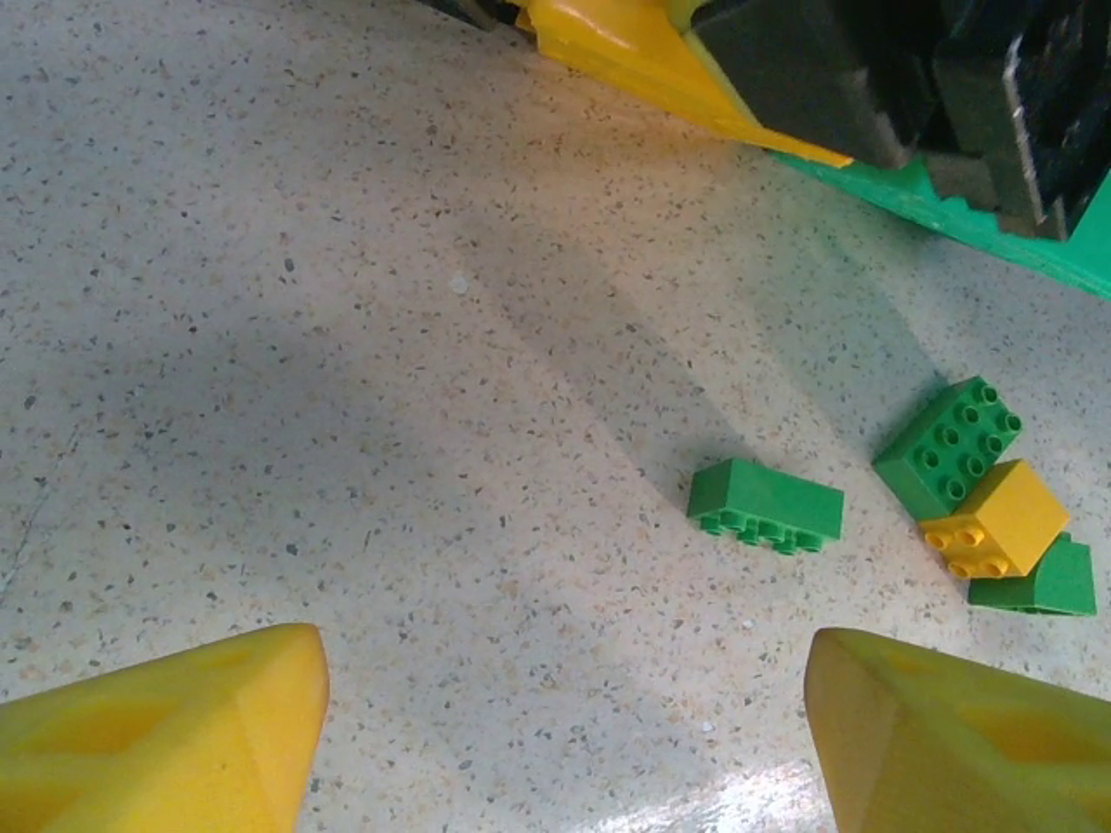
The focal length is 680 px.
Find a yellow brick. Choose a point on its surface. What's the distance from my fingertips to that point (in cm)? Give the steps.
Where the fingertips would meet: at (564, 663), depth: about 9.3 cm
Yellow brick: at (997, 537), depth: about 26.5 cm
Ahead = object depth - fingertip depth = 26.5 - 9.3 = 17.2 cm
Right of the fingertips: about 17.4 cm
Down from the fingertips: about 1.4 cm
Total distance = sqrt(ahead^2 + right^2 + down^2) = sqrt(17.2^2 + 17.4^2 + 1.4^2) = 24.5 cm
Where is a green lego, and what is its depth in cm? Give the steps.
Position in the image: (742, 498)
Opposite edges: (691, 487), (840, 528)
Size in the image = sqrt((840 - 691)^2 + (528 - 487)^2) = 155 px
Real size: about 5.6 cm
Distance from the camera = focal length * real size / size in the image = 680 * 5.6 / 155 = 24.6 cm
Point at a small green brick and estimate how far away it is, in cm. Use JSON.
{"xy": [1059, 585], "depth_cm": 26.8}
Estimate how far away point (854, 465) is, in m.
0.295
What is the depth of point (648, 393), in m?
0.278
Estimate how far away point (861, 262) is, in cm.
32.5
